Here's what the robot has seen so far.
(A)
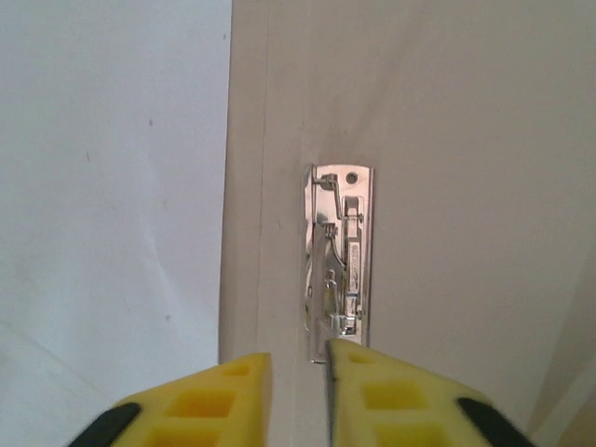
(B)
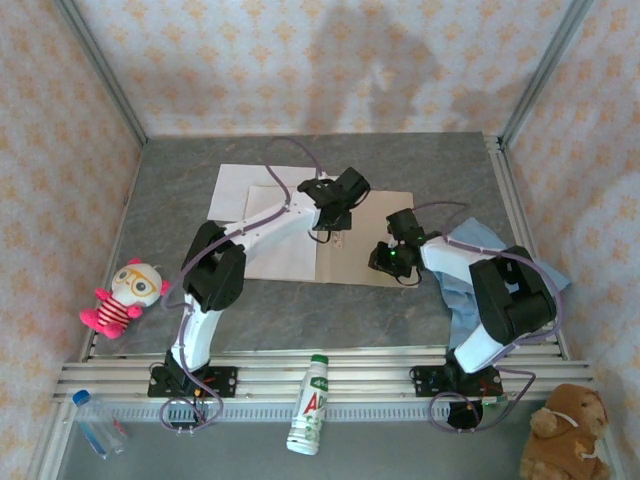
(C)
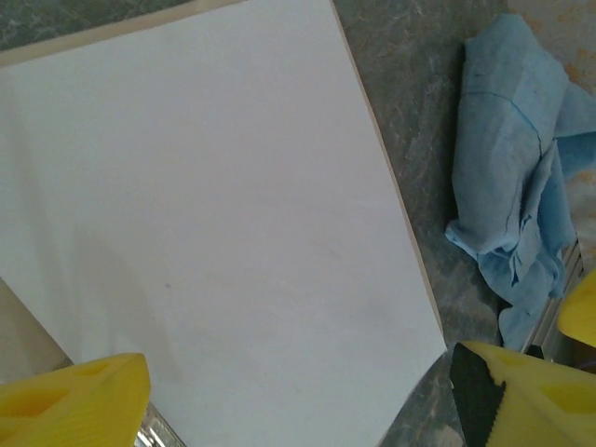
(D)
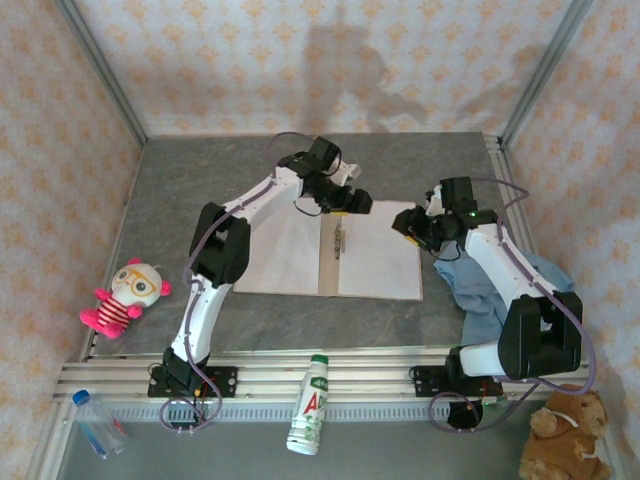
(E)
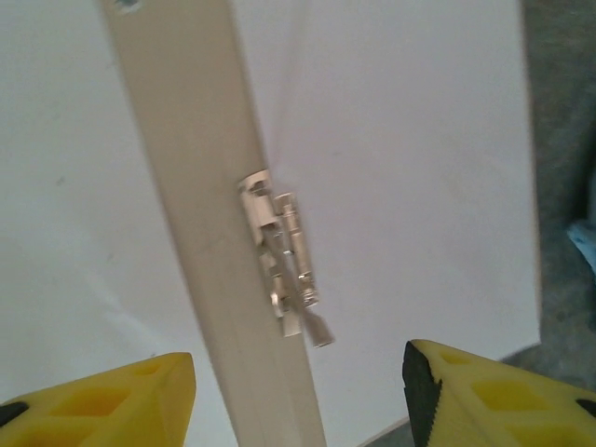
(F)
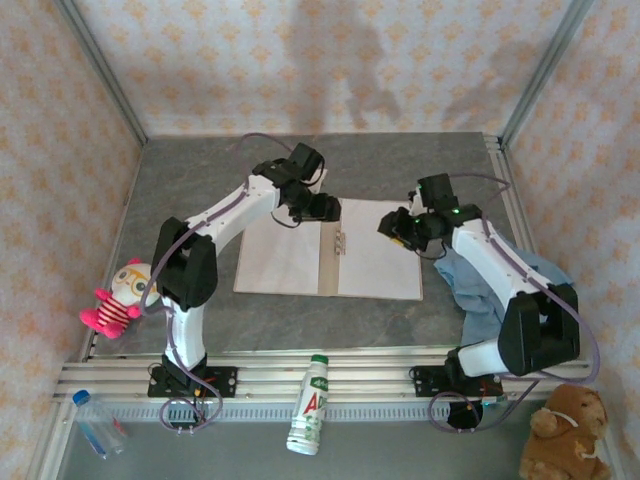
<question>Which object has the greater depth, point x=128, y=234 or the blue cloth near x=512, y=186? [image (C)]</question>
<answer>The blue cloth near x=512, y=186.</answer>
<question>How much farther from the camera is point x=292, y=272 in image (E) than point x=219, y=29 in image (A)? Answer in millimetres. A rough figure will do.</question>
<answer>29 millimeters.</answer>
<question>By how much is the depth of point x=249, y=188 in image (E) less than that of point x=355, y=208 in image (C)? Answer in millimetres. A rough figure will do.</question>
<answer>42 millimeters.</answer>
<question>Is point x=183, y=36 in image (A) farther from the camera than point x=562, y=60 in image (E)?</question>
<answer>No.</answer>
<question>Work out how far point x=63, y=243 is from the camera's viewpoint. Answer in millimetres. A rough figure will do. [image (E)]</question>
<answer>171 millimeters.</answer>
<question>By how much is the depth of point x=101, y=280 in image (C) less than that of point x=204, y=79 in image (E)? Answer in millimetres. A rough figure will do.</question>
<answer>38 millimeters.</answer>
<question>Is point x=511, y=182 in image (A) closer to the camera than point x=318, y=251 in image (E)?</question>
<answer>Yes.</answer>
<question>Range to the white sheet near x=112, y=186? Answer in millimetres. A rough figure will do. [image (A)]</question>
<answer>187 millimeters.</answer>
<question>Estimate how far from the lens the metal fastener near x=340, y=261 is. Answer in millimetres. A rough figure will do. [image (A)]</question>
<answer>186 millimeters.</answer>
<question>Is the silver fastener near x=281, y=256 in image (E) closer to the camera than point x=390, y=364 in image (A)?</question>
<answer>No.</answer>
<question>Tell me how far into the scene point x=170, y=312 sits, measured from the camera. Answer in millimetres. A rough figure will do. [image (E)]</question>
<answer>195 millimeters.</answer>
